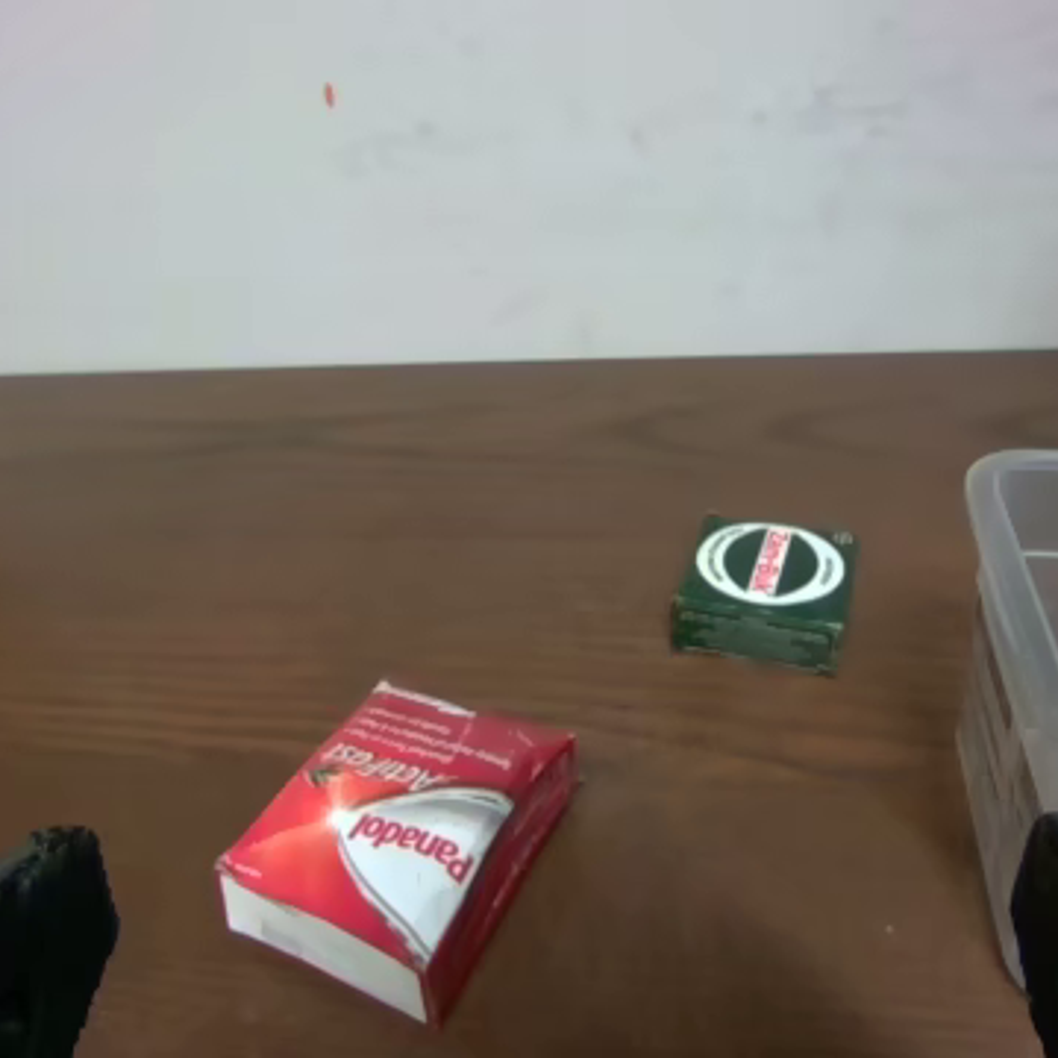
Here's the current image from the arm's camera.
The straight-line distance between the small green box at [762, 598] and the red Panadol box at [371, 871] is seventeen centimetres.
